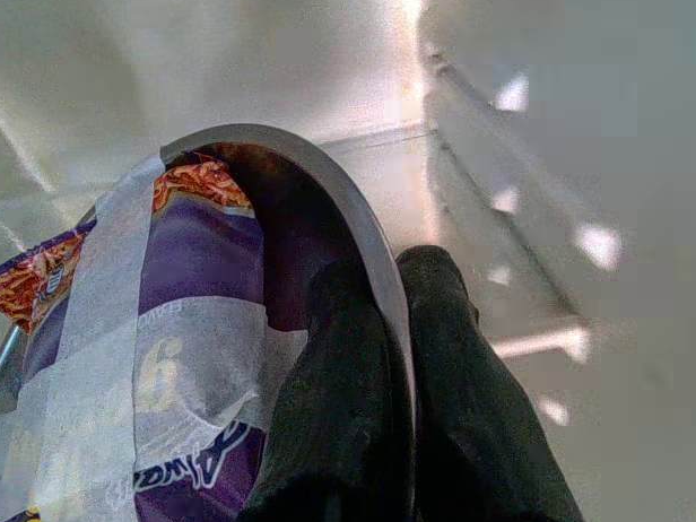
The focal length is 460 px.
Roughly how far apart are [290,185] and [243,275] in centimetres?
2.7

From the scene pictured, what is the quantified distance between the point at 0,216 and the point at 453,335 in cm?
39.5

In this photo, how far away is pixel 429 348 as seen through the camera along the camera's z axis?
67mm

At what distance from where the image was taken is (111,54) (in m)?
0.31

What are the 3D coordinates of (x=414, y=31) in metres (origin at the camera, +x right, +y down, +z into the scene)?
(0.046, -0.160, 0.315)

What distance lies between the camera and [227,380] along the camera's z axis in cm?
9.1

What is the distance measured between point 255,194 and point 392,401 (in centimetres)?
8.1

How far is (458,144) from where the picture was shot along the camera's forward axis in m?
0.29

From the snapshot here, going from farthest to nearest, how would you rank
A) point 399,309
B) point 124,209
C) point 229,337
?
1. point 124,209
2. point 229,337
3. point 399,309

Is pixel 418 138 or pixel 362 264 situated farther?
pixel 418 138

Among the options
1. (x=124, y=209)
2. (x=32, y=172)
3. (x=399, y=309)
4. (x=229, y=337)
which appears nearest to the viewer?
(x=399, y=309)

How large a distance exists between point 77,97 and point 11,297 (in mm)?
240

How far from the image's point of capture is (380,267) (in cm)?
8.1

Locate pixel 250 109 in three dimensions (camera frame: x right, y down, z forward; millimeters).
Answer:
(-73, -114, 341)

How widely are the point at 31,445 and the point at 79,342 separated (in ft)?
0.08

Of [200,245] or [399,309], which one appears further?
[200,245]

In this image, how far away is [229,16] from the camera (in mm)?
299

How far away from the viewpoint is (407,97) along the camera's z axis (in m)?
0.35

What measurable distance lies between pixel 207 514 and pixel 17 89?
14.00 inches

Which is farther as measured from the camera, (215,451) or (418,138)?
(418,138)

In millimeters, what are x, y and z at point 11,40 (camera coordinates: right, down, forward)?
(-220, -145, 297)

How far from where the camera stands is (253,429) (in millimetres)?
87

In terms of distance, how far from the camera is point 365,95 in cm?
34.3
